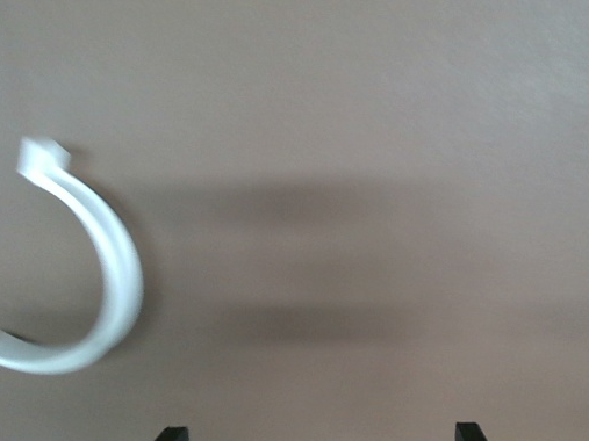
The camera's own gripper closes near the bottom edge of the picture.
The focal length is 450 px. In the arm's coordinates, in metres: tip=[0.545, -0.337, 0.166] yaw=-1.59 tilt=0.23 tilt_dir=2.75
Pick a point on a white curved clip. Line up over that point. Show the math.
White curved clip: at (43, 160)
Where the gripper would land: (358, 280)
Offset right in the image ≈ -0.214 m
Offset up in the image ≈ 0.091 m
Image right, in the arm's axes = (cos(yaw), sin(yaw)) = (cos(-1.59), sin(-1.59)) = (-0.019, -1.000)
Image up, in the arm's axes = (-sin(yaw), cos(yaw)) = (1.000, -0.019)
Move = offset right · image right + offset up · image up = -0.214 · (-0.019, -1.000) + 0.091 · (1.000, -0.019) = (0.095, 0.212) m
Goal = tip + move = (0.545, -0.337) + (0.095, 0.212) = (0.640, -0.125) m
Length of the move = √(0.095² + 0.212²) = 0.232 m
Already lined up (within 0.02 m)? 0.232 ≥ 0.02, so no
